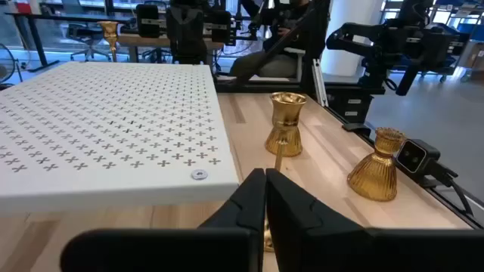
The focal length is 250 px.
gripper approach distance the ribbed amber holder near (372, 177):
9.4 in.
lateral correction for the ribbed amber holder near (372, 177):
Right.
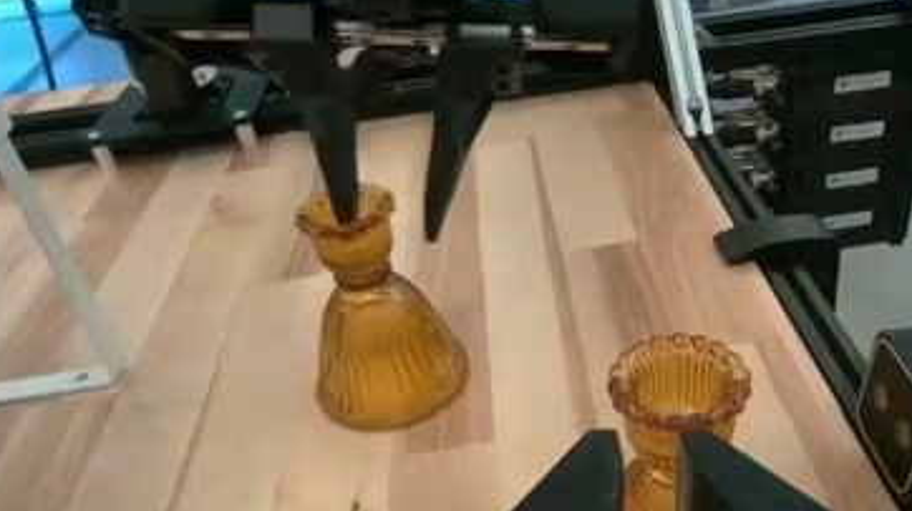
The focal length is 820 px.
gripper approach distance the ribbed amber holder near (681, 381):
5.1 in.
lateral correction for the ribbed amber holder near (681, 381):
Right.
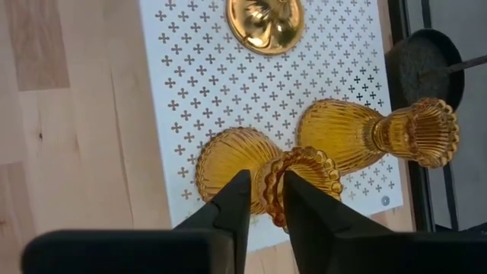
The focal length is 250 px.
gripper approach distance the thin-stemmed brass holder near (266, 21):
4.5 in.
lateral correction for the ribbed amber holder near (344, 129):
Right.
